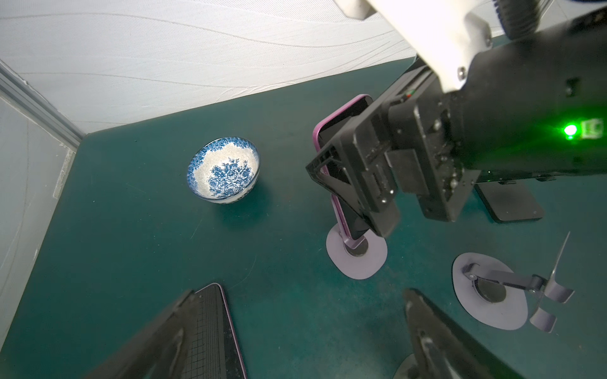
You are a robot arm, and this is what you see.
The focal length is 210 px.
L/R offset to the bowl at pixel <224, 166> from the tips?
1. right 13.3 cm
2. left 13.3 cm
-> 2. left 13.3 cm
Along the approach vector, what's the offset from the TCP to the lilac phone stand at pixel <359, 255>?
1. 16.4 cm
2. 25.3 cm
-> 1. 16.4 cm
Along the gripper's forward direction, how far do the fingertips have left to the bowl at pixel <224, 166>?
1. 30.1 cm
2. 10.8 cm
3. 6.5 cm
4. 18.1 cm
-> 1. 30.1 cm
Lateral offset direction of the lilac phone stand at pixel <359, 255> relative to the TCP: left or right?
1. right
2. left
-> 1. right
